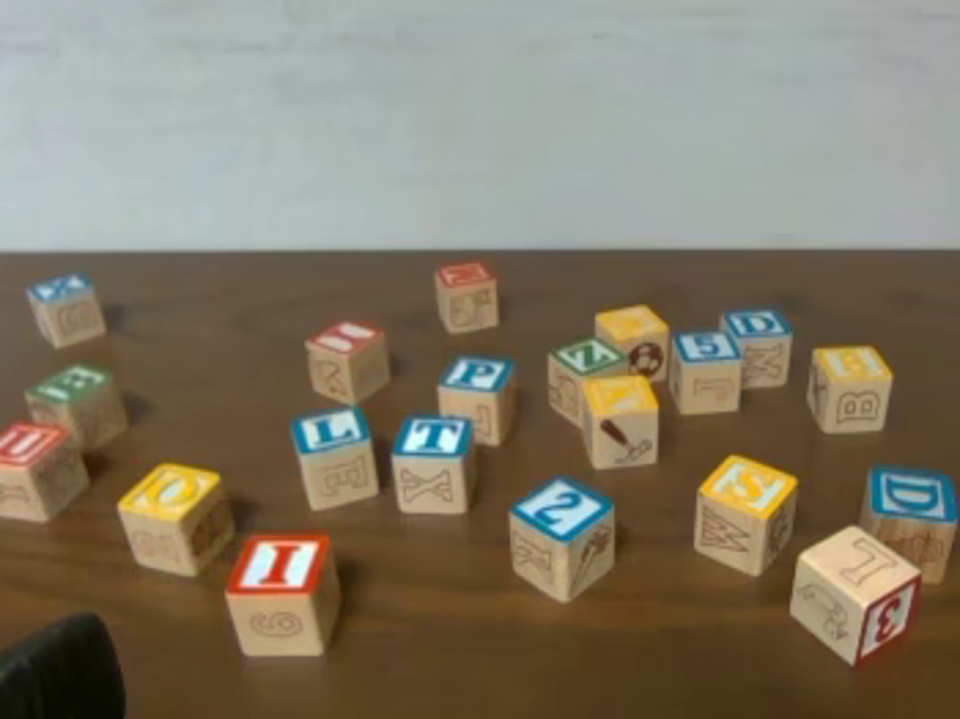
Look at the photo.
Is the yellow-faced cube at <176, 522> situated within 500 mm of the tips of the gripper's fingers, straight-line? Reply YES or NO.
Answer: YES
in this photo, which way does the blue-faced cube at <909, 503> have to slide to end up at the yellow-faced cube at <176, 522>: right or left?
Answer: left
